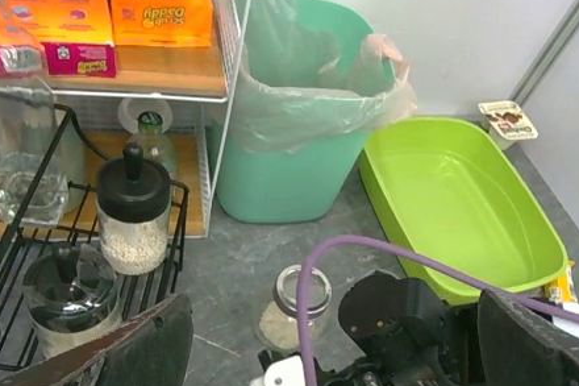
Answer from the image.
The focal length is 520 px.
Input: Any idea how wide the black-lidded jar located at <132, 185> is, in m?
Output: about 0.059 m
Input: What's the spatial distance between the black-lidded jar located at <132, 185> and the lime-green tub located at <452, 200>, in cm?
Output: about 62.0 cm
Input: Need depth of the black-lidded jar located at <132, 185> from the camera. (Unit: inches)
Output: about 17.4 in
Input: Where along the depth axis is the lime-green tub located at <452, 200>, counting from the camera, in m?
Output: about 0.932 m
